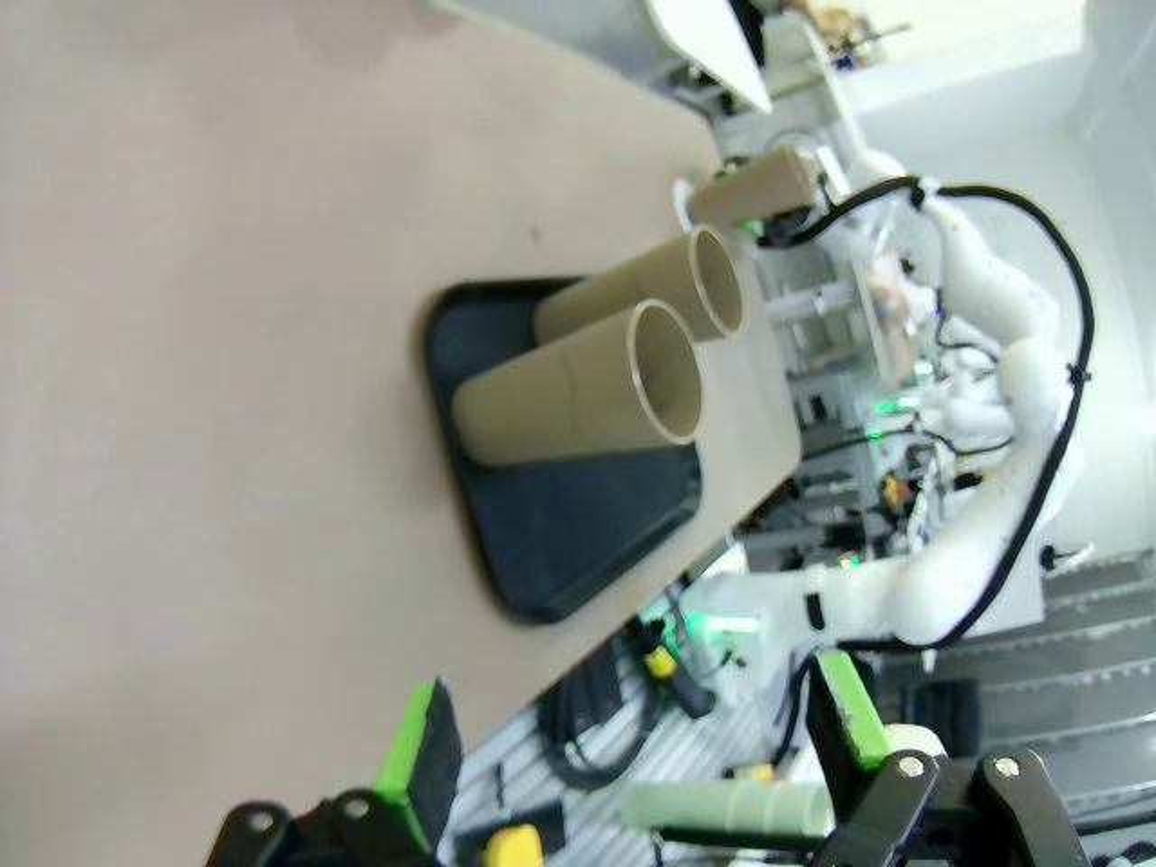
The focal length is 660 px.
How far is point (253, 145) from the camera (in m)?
0.348
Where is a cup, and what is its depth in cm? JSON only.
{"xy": [616, 387], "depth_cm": 35.3}
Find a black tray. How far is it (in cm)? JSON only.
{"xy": [560, 524], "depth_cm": 52.1}
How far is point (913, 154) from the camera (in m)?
3.747
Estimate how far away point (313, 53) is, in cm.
39.0
